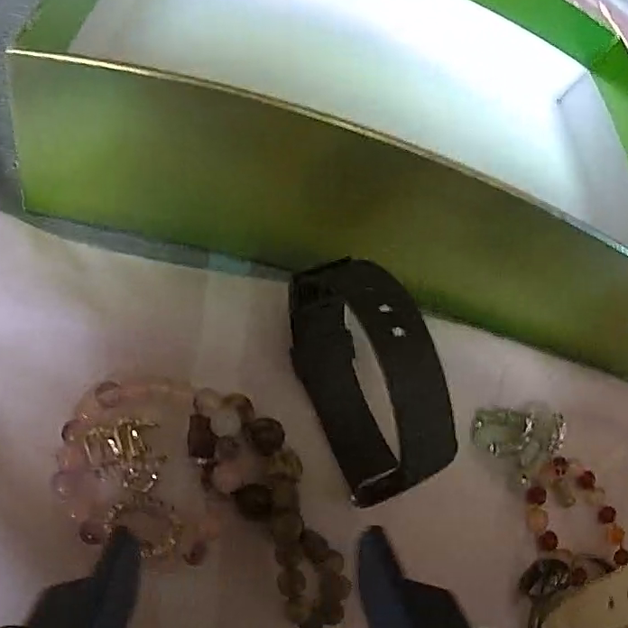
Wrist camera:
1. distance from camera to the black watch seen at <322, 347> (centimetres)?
Approx. 17.6cm
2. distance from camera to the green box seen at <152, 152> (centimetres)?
Approx. 14.3cm
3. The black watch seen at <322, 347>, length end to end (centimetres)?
Approx. 6.9cm
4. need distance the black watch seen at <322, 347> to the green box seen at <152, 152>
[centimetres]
Approx. 8.0cm
